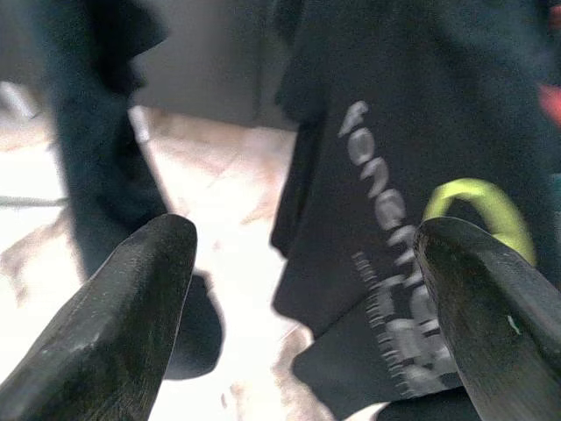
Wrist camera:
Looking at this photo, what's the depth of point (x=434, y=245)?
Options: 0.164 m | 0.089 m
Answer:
0.089 m
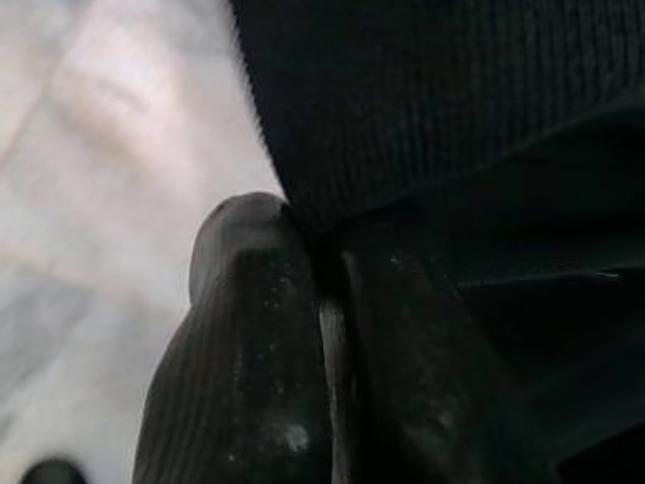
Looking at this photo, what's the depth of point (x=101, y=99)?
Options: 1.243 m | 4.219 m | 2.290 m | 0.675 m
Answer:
0.675 m
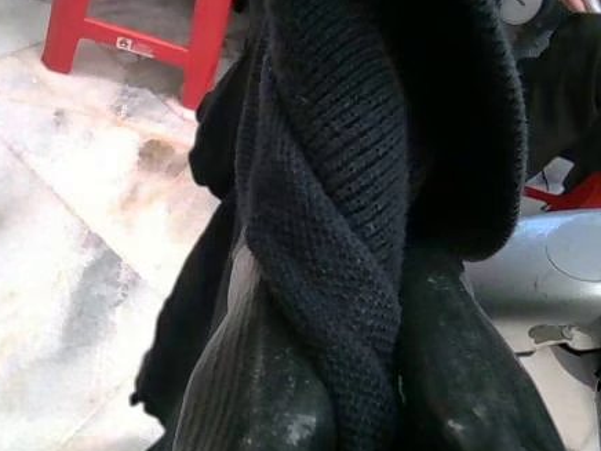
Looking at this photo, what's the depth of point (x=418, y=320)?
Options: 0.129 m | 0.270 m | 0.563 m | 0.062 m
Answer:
0.062 m
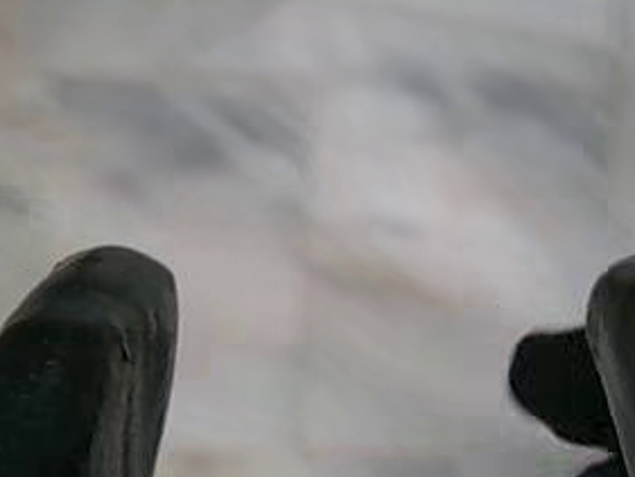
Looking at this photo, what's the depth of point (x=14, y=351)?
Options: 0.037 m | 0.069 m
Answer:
0.069 m
